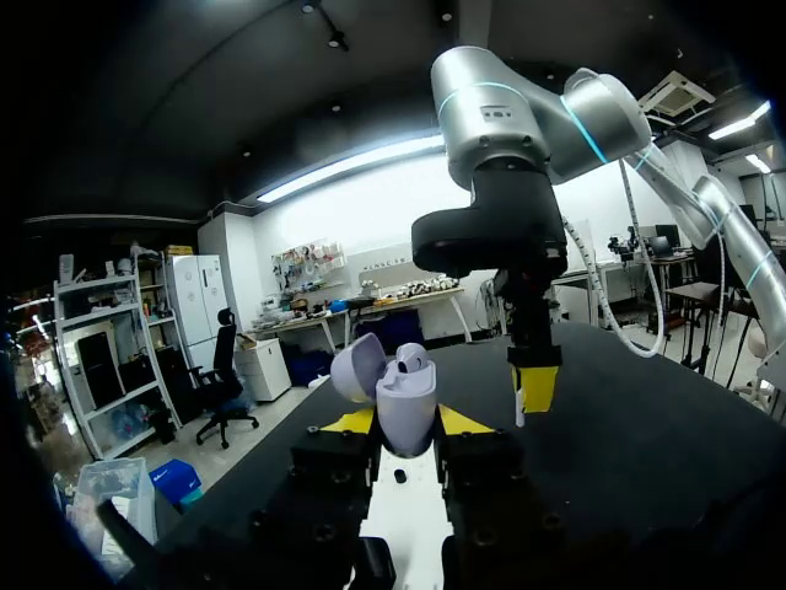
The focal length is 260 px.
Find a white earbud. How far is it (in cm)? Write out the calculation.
Position in the image: (410, 355)
Opposite edges: (397, 363), (425, 351)
Size in the image = √((425 − 397)² + (363 − 351)²) = 30 px
True size ≈ 1.4 cm
Depth = focal length × true size / size in the image = 260 × 1.4 / 30 = 12.1 cm
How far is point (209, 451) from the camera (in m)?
1.393
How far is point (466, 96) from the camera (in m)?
0.169
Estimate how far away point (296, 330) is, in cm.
314.8
